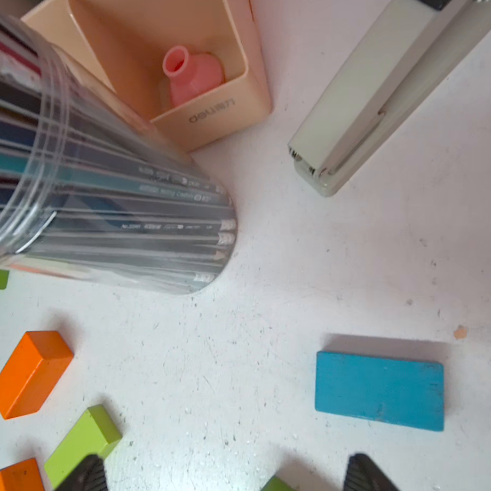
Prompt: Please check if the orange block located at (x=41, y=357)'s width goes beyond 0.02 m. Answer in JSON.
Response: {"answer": true}

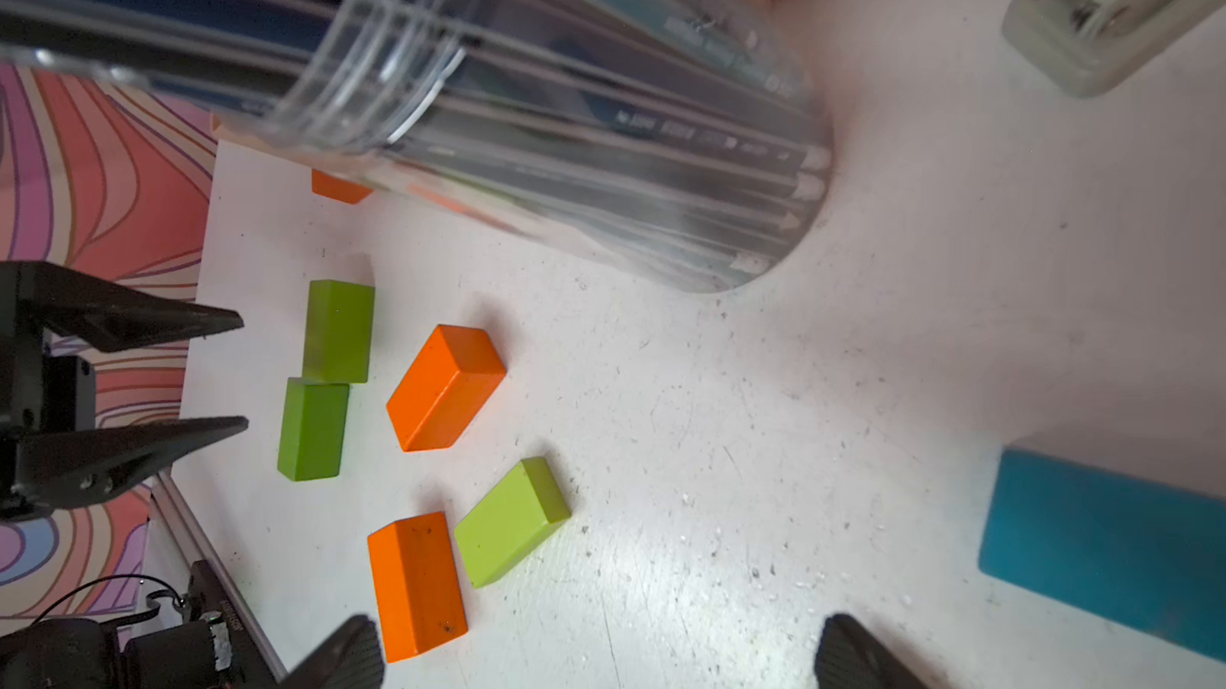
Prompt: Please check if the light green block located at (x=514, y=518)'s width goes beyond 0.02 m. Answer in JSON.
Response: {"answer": true}

